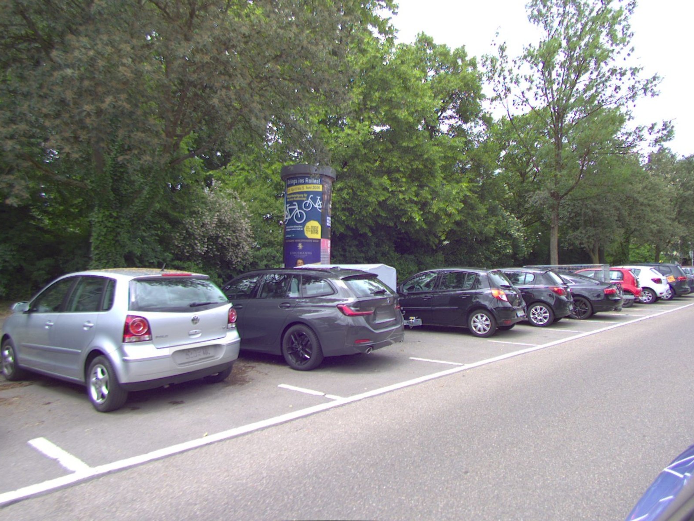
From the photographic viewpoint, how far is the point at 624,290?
1501 cm

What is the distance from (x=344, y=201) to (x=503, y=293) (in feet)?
38.7

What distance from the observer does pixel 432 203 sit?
19825 mm

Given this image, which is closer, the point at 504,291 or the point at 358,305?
the point at 358,305

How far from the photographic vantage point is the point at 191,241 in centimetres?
1501

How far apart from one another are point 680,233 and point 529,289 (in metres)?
28.7

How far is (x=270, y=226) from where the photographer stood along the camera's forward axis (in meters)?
18.2

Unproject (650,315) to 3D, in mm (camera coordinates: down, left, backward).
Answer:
(1560, -8933, -13028)

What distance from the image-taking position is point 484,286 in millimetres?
9355

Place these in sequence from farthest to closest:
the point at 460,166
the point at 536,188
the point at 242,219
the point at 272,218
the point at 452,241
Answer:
the point at 536,188 → the point at 460,166 → the point at 452,241 → the point at 272,218 → the point at 242,219

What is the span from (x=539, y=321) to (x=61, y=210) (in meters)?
18.3

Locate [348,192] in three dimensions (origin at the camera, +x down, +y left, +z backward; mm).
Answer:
(-2831, -51, -18466)

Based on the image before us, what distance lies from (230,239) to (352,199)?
5801mm

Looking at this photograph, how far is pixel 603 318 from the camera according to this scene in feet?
40.4

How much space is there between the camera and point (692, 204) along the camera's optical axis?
31.9m

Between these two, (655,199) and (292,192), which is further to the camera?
(655,199)

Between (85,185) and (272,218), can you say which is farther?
(272,218)

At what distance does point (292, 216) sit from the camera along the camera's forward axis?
39.4 ft

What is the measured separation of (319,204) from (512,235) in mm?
20761

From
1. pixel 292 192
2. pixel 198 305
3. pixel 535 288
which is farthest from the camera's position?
pixel 292 192

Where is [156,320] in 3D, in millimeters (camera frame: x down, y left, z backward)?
(602, 1983, -4428)

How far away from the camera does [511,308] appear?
9316 millimetres

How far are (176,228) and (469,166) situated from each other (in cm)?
1938
